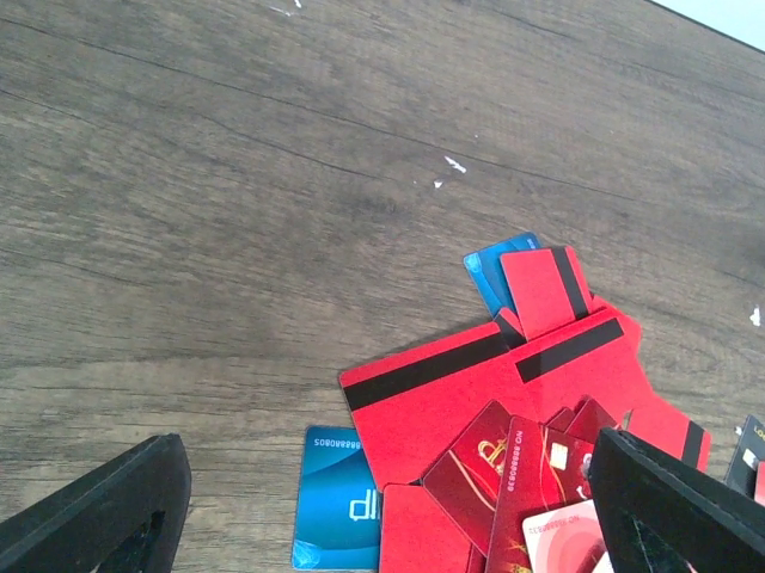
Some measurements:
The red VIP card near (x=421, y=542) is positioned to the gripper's right.
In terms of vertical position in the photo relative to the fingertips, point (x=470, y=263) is further up.
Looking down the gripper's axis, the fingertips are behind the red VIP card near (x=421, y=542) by 5.9cm.
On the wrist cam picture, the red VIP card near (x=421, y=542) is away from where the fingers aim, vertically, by 10.4cm down.
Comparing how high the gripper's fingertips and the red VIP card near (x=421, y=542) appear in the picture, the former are higher.
